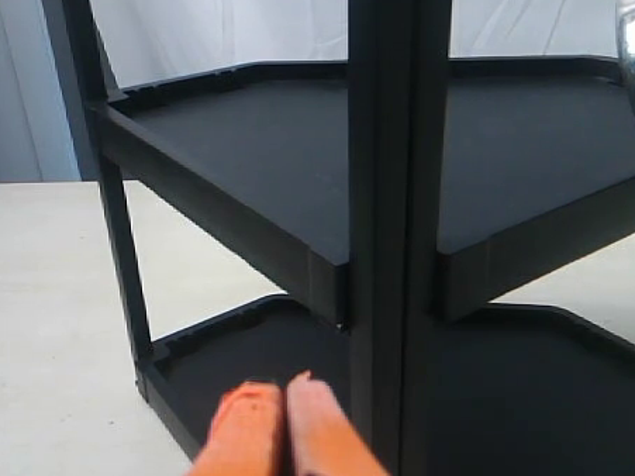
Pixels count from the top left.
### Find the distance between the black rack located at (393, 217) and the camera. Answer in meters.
roughly 0.189 m

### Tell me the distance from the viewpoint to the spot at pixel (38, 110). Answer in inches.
roughly 46.1 in

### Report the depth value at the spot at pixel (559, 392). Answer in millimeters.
roughly 424 mm

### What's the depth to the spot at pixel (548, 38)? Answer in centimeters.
roughly 89.6 cm

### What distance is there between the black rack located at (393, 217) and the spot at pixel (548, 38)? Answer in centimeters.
roughly 79.5 cm

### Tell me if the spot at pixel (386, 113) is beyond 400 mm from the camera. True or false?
false

